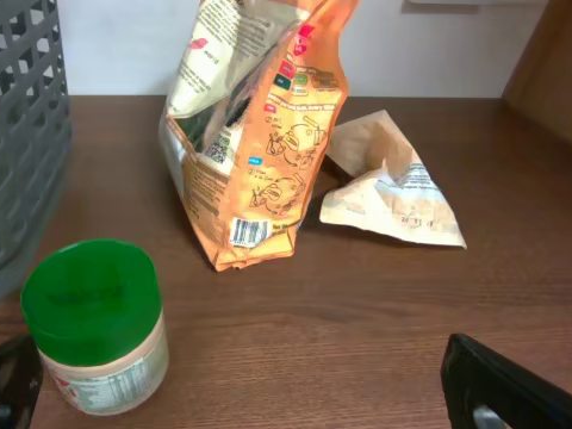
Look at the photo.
Shifting the gripper to the camera's right: is that moving closer to the white pouch at (392, 197)?
Yes

If someone blew on the white pouch at (392, 197) from the side facing the middle of the photo, which way would it drift in the image, right or left?
Right

